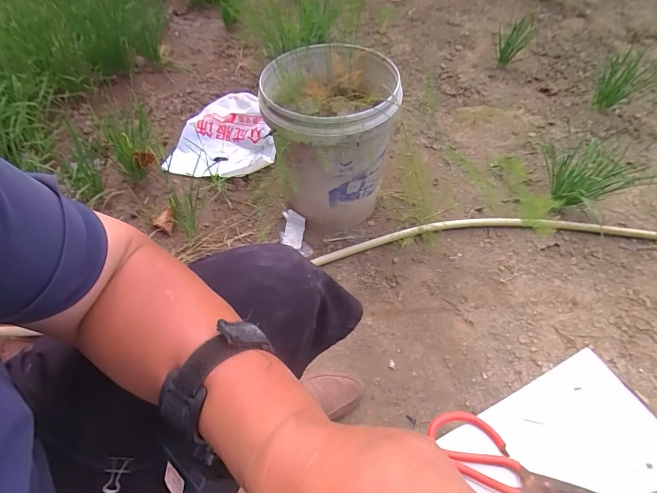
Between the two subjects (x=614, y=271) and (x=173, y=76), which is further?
(x=173, y=76)

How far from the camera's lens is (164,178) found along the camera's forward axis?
1091 millimetres

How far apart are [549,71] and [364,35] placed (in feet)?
2.456

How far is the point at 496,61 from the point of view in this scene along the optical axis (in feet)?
4.267

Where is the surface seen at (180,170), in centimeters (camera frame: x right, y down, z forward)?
(-48.6, -24.8, 113.2)

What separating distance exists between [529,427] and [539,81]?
132.1cm

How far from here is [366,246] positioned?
91.1cm

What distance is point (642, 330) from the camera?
76.1 centimetres

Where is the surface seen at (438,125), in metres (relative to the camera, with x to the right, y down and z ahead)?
(0.370, -0.407, 1.164)

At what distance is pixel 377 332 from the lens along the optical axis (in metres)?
0.786

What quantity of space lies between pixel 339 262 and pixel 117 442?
25.33 inches

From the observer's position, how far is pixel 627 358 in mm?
730

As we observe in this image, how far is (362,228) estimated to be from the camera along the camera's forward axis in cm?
94.8

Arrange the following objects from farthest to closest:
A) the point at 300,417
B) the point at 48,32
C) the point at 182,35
the point at 182,35 → the point at 48,32 → the point at 300,417

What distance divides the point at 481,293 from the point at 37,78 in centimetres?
154.3

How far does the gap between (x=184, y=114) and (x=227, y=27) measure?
90.2cm

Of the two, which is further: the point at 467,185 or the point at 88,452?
the point at 467,185

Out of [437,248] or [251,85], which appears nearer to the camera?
[437,248]

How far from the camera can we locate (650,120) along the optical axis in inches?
44.13

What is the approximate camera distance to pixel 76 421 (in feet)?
0.970

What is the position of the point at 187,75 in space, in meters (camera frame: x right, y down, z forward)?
(-0.625, -0.756, 1.528)

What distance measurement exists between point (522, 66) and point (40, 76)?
1705 mm

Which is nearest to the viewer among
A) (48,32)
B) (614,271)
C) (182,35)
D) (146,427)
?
(146,427)
